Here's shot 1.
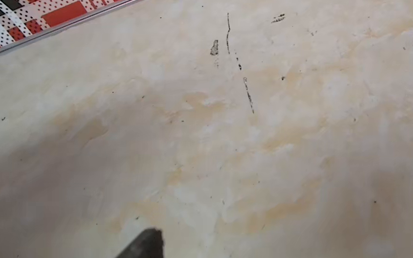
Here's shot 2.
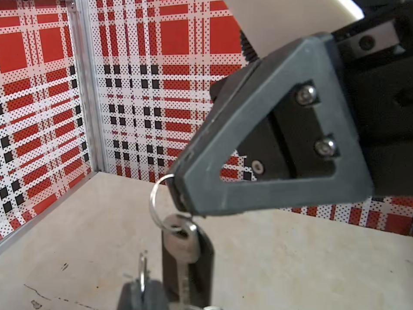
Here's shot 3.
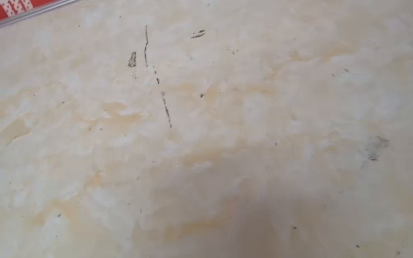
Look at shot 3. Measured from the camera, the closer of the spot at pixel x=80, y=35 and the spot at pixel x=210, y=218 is the spot at pixel x=210, y=218.
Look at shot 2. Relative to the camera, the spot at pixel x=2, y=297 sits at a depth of 430 mm.
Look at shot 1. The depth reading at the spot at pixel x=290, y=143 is 252 mm.
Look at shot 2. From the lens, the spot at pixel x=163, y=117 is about 739 mm away.
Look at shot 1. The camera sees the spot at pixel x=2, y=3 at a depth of 569 mm.
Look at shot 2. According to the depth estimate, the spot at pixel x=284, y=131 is 139 mm from the camera.
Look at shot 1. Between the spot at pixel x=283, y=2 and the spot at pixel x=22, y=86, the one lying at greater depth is the spot at pixel x=22, y=86.
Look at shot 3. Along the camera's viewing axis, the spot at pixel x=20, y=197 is 234 mm out.
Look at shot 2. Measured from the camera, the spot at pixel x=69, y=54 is 680 mm away.
